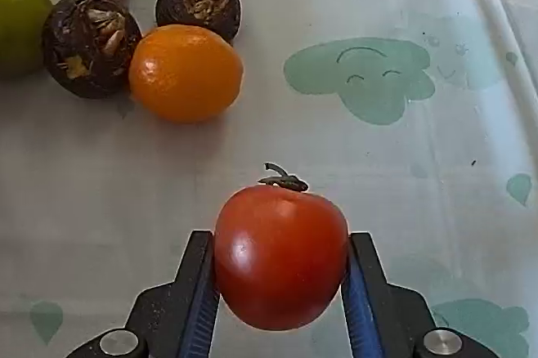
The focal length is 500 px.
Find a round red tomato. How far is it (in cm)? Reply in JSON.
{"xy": [278, 240], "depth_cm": 10.4}
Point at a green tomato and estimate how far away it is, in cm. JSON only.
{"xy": [10, 7], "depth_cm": 16.0}
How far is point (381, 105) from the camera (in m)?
0.21
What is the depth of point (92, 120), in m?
0.18
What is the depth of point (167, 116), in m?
0.17
